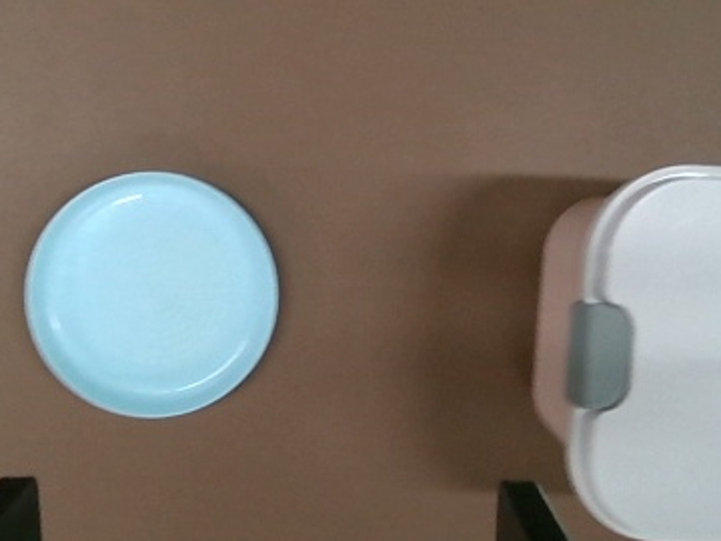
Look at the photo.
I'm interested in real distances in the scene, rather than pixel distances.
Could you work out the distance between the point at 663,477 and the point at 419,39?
approx. 35.5 cm

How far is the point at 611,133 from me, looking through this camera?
approx. 63.1 cm

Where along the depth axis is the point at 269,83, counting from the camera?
approx. 58.7 cm

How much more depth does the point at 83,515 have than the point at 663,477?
approx. 10.7 cm

